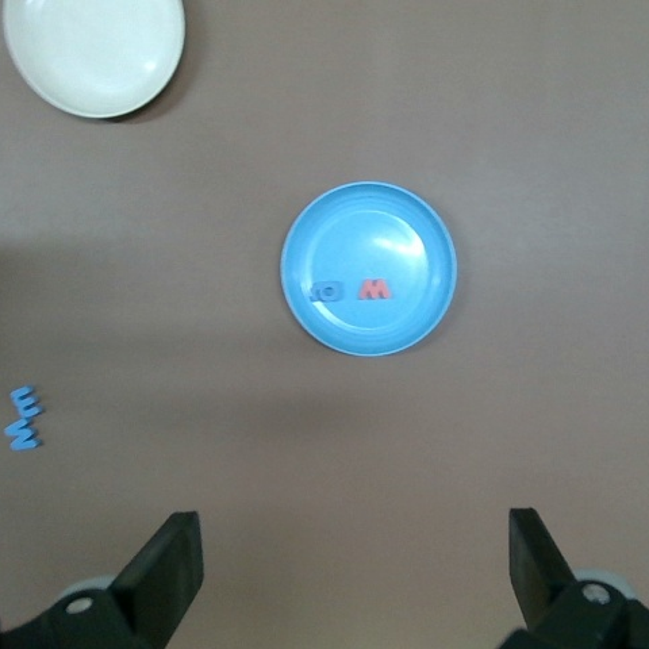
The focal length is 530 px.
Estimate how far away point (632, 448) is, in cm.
63.5
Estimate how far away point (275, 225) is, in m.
0.618
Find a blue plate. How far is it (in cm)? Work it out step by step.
Location: (368, 264)
Edges: (281, 269), (456, 269)
Size in pixels = 456 - 281 = 175 px
Actual size ~ 19.9 cm
Depth = focal length * actual size / size in pixels = 530 * 19.9 / 175 = 60.3 cm
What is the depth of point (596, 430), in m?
0.634
